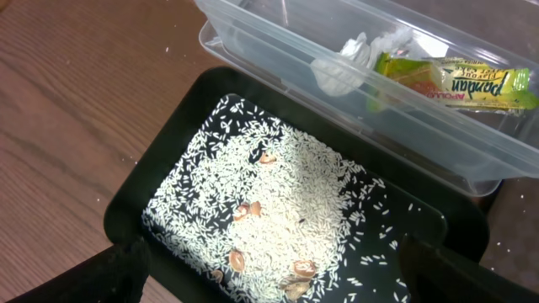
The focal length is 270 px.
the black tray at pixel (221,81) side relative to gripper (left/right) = left
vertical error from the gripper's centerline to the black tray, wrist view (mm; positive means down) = -16
